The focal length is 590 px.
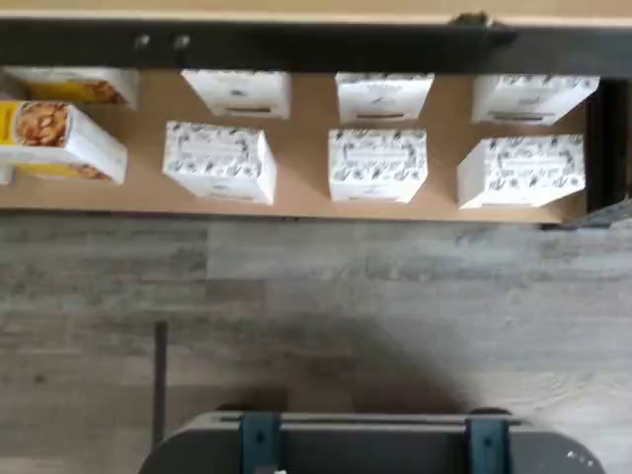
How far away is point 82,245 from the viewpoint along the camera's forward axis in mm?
1014

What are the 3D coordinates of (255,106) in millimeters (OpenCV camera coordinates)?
(-101, -206, 868)

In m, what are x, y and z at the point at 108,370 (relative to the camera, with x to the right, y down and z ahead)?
(-0.358, 0.204, 0.992)

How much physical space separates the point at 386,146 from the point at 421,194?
0.187m

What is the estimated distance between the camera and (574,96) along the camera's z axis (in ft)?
2.541

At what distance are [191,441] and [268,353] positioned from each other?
0.341m

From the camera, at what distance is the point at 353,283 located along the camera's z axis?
986mm

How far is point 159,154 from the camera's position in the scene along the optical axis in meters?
0.939

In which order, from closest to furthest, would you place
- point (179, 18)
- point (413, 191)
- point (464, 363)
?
point (179, 18) < point (413, 191) < point (464, 363)

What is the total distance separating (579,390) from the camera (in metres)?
0.956

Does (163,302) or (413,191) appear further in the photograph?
(163,302)

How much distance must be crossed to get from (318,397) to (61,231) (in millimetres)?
516

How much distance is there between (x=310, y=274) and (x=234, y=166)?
11.70 inches

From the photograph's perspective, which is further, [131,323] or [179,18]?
[131,323]

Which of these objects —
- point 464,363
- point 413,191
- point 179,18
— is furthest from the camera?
point 464,363

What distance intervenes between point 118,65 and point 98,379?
0.775m

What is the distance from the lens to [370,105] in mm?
821

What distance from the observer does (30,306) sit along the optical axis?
1009 millimetres

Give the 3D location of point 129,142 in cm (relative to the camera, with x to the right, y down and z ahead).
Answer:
(-30.6, -16.5, 94.2)

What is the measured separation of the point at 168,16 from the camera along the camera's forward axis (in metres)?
0.283

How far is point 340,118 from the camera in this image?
926 millimetres

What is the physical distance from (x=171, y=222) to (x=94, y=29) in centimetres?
72.9
